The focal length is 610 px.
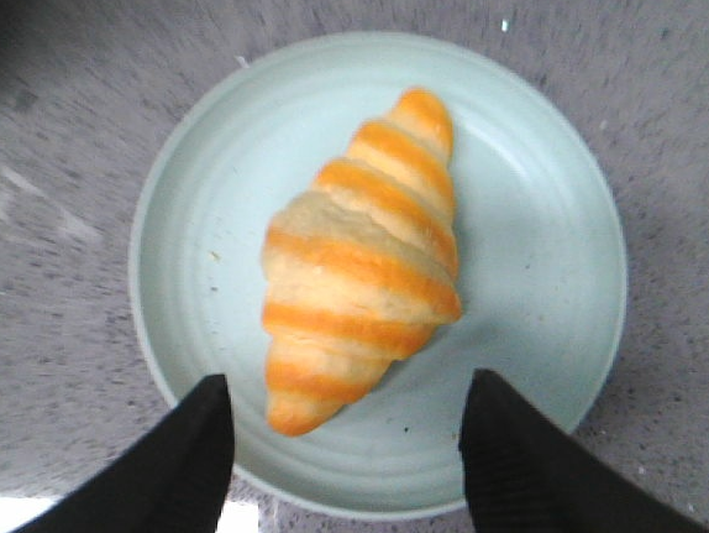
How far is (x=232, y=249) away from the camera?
271 millimetres

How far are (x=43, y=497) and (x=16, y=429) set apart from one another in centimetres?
3.0

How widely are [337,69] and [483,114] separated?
0.070m

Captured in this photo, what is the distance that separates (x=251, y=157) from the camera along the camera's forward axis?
0.899ft

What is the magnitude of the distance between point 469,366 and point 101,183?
18.5cm

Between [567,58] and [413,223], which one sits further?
[567,58]

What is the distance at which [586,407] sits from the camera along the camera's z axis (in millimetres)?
257

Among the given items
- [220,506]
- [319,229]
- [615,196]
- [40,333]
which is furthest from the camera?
[615,196]

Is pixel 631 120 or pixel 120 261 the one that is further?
pixel 631 120

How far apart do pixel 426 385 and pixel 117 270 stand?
144 millimetres

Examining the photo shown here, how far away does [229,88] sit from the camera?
0.271 m

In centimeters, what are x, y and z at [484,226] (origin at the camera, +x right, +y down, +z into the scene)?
(5.9, -1.8, 27.7)

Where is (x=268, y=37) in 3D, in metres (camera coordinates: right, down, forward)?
(-0.043, -0.115, 0.303)

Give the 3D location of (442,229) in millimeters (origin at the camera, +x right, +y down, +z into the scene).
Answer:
(36, -15, 247)

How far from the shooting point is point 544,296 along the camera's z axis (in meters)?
0.269

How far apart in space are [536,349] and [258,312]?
0.401 feet

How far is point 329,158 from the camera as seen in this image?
0.917 feet

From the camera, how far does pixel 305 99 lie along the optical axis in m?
0.270

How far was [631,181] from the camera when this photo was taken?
0.296 meters

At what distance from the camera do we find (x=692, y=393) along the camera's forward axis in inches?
10.86

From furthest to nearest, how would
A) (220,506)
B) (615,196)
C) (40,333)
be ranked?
(615,196)
(40,333)
(220,506)

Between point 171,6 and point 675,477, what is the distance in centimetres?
32.0
